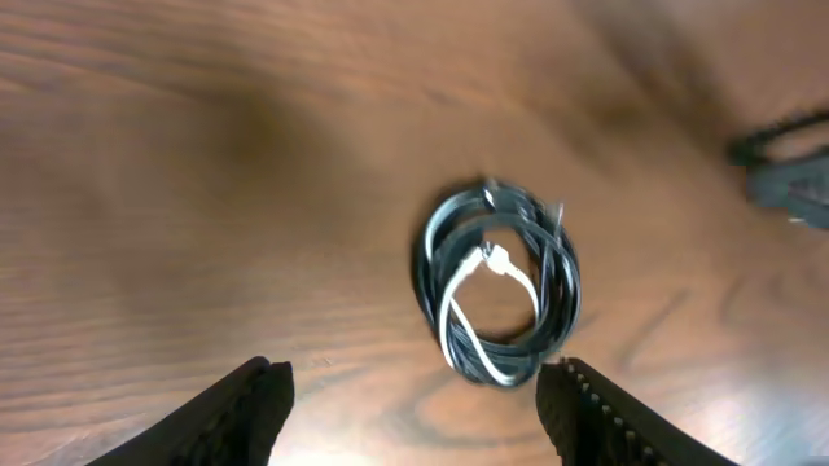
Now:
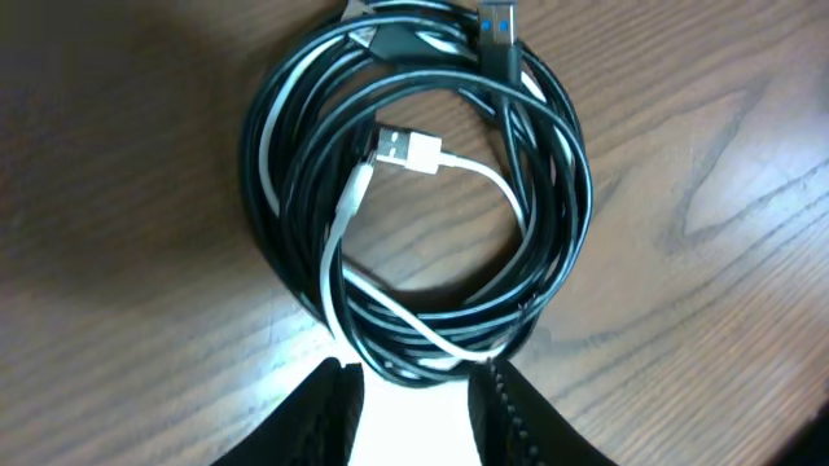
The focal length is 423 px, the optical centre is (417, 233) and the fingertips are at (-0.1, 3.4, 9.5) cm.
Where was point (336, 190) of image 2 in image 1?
[458, 260]
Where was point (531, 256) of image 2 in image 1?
[540, 332]
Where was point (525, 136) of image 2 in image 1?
[550, 268]
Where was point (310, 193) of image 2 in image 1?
[447, 256]
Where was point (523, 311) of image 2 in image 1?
[532, 358]
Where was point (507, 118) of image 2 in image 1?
[545, 253]
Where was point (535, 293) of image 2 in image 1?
[538, 351]
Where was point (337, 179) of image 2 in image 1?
[460, 255]
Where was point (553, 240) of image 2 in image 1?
[553, 327]
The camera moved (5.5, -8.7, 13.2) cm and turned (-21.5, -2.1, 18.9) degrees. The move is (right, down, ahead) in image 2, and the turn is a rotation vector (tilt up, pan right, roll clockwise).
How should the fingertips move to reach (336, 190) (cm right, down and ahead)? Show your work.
Match in image 1: (458, 260)
Lens distortion: small
With the camera's turn undone = (458, 260) rotated by (21.5, 2.1, -18.9) degrees = (456, 81)
Shift in x = 456 - 336 = 120 px
Pixels from centre = 456 - 417 = 39 px
Depth = (focal length · move right - pixels from centre · move ahead) / shift = (423 · 5.5 - 39 · 13.2) / 120 = (2326.5 - 514.8) / 120 = 1811.7 / 120 = 15.1 cm
Right of the camera = (x - centre x) · depth / focal length = (336 - 417) · 15.1 / 423 = -2.9 cm
Down from the camera = (y - centre y) · depth / focal length = (190 - 233) · 15.1 / 423 = -1.5 cm
From the fingertips = (right, down, depth) - fingertips = (-2.9, -1.5, 15.1) - (-0.1, 3.4, 9.5) = (-2.8, -4.9, 5.6) cm
Would the fingertips close on that exact spot? no
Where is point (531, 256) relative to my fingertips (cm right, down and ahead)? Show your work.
Match in image 1: (540, 332)
Lens distortion: small
With the camera's turn undone = (540, 332) rotated by (21.5, 2.1, -18.9) degrees = (557, 126)
Shift in y = 126 - 256 = -130 px
Pixels from centre = 126 - 233 = -107 px
Depth = (focal length · move down - pixels from centre · move ahead) / shift = (423 · (-8.7) - (-107) · 13.2) / (-130) = (-3680.1 - (-1412.4)) / (-130) = -2267.7 / (-130) = 17.4 cm
Right of the camera = (x - centre x) · depth / focal length = (531 - 417) · 17.4 / 423 = 4.7 cm
Down from the camera = (y - centre y) · depth / focal length = (256 - 233) · 17.4 / 423 = 0.9 cm
From the fingertips = (right, down, depth) - fingertips = (4.7, 0.9, 17.4) - (-0.1, 3.4, 9.5) = (4.8, -2.5, 7.9) cm
Would the fingertips close on that exact spot? no
